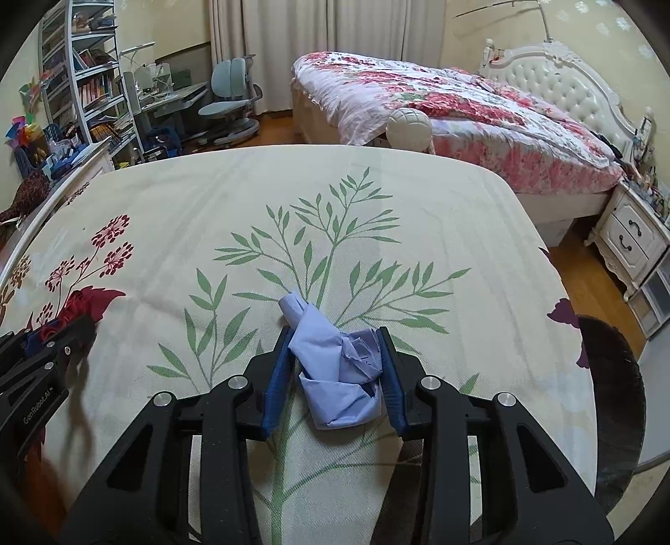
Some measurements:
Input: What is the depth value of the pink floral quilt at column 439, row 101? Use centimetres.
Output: Maybe 48.6 cm.
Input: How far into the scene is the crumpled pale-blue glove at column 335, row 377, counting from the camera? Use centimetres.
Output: Maybe 9.9 cm.
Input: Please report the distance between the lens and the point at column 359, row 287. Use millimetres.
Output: 155 mm, roughly.
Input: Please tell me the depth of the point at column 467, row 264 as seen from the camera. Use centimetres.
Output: I'd estimate 16.9 cm.
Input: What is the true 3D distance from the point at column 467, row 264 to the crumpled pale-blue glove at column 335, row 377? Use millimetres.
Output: That's roughly 127 mm.
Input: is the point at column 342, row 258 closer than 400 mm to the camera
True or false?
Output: true
